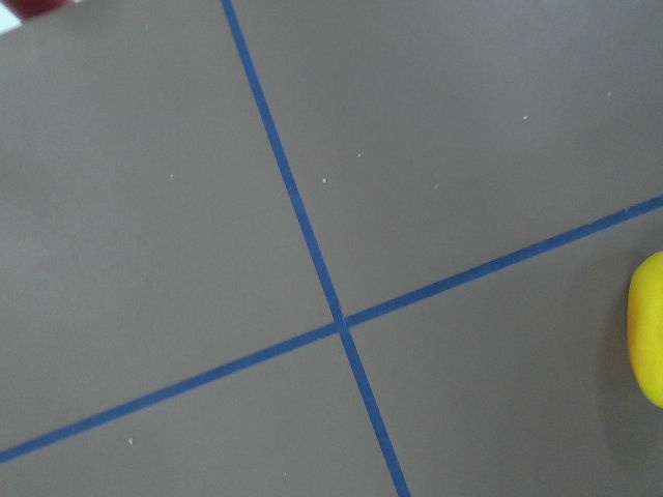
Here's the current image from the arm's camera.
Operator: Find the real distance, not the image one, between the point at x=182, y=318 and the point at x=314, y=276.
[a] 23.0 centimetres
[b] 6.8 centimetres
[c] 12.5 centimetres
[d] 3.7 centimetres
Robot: c
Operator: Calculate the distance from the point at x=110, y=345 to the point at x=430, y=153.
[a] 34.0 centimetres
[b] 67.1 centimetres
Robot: a
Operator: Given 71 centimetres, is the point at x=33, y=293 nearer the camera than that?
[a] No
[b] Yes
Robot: b
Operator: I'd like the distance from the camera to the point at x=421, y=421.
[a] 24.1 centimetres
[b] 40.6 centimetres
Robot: b
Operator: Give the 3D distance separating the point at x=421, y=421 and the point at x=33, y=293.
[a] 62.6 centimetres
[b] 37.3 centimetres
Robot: b
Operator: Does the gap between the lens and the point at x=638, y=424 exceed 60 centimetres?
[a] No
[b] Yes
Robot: a
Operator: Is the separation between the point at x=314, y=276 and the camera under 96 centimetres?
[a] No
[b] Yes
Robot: b
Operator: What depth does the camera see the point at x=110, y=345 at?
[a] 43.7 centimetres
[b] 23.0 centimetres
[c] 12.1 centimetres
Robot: a
